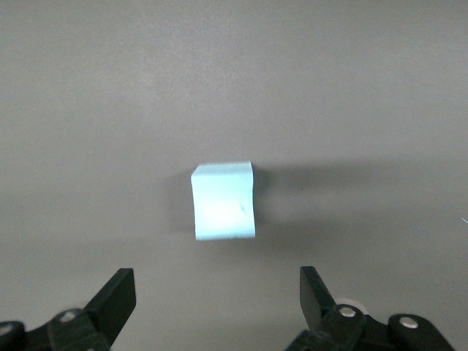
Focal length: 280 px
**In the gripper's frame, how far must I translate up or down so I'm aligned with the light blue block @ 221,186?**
47 mm up

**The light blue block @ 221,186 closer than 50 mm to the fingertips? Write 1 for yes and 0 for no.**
0

